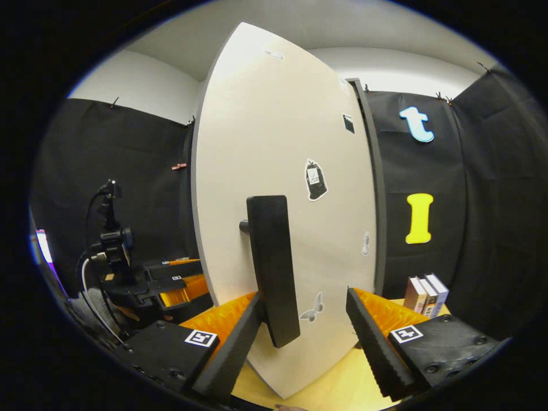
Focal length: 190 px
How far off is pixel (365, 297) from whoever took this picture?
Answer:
~4.3 inches
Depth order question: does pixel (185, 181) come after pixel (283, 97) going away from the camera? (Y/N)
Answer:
Y
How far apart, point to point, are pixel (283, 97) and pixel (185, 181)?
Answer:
~43.8 inches
